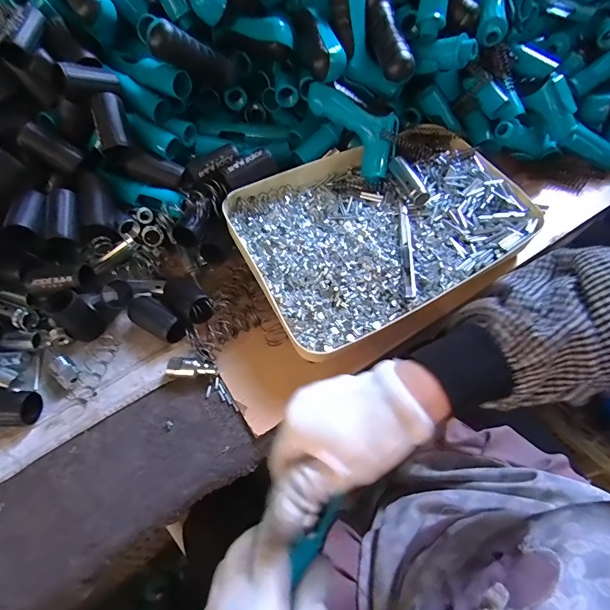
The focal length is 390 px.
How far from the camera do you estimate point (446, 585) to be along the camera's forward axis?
0.297 meters

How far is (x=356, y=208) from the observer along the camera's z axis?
18.40 inches

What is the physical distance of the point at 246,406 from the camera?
385 mm

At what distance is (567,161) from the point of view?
0.538 metres

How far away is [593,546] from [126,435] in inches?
14.81

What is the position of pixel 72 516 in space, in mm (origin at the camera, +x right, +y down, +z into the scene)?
(-206, 188, 343)

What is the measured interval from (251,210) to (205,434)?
25.3 cm

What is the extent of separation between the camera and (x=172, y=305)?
0.428 m

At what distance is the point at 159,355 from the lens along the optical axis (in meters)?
0.430

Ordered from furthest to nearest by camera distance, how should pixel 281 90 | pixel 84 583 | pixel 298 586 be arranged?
pixel 281 90, pixel 84 583, pixel 298 586

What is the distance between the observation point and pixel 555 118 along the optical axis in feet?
1.662

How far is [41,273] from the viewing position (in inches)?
16.33

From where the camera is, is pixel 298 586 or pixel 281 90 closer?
pixel 298 586

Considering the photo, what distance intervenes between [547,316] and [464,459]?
0.317 meters

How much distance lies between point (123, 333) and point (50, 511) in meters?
0.184

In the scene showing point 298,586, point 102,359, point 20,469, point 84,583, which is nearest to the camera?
point 298,586

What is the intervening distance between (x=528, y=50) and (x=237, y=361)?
1.852ft

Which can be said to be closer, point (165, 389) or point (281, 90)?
point (165, 389)

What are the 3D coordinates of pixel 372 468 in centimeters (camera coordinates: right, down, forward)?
(4.2, 10.1, 23.9)

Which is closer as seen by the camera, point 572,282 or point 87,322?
point 572,282

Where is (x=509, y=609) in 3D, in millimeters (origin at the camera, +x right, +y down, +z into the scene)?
(116, 173, 220)

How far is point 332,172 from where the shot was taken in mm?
505

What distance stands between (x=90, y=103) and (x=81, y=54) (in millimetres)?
59
